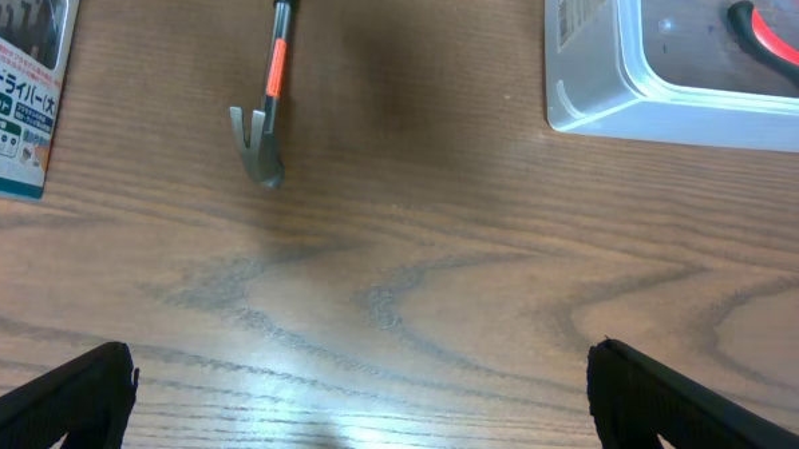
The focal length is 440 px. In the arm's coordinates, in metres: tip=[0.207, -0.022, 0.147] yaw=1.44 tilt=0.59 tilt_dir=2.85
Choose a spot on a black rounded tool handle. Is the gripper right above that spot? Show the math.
Black rounded tool handle: pixel (762, 43)
Where the gripper would land: (343, 301)
Gap right in the image ≈ 0.273 m
Gap up in the image ≈ 0.168 m
Image right, in the arm's axes = (cos(yaw), sin(yaw)) = (cos(1.44), sin(1.44)) = (0.130, 0.991)
Image up, in the arm's axes = (-sin(yaw), cos(yaw)) = (-0.991, 0.130)
Move = gap right × image right + gap up × image up = 0.273 × (0.130, 0.991) + 0.168 × (-0.991, 0.130) = (-0.131, 0.292) m
Target = tip + move = (0.207, -0.022) + (-0.131, 0.292) = (0.076, 0.270) m
Length of the move = √((-0.131)² + 0.292²) = 0.320 m
Lined up (within 0.02 m)? 0.320 ≥ 0.02, so no
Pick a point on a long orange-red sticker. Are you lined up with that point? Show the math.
Long orange-red sticker: pixel (277, 68)
Where the gripper would land: (343, 301)
Gap right in the image ≈ -0.039 m
Gap up in the image ≈ 0.126 m
Image right, in the arm's axes = (cos(yaw), sin(yaw)) = (cos(1.44), sin(1.44)) = (0.130, 0.991)
Image up, in the arm's axes = (-sin(yaw), cos(yaw)) = (-0.991, 0.130)
Move = gap right × image right + gap up × image up = -0.039 × (0.130, 0.991) + 0.126 × (-0.991, 0.130) = (-0.130, -0.022) m
Target = tip + move = (0.207, -0.022) + (-0.130, -0.022) = (0.077, -0.044) m
Length of the move = √((-0.130)² + (-0.022)²) = 0.132 m
Lined up (within 0.02 m)? 0.132 ≥ 0.02, so no
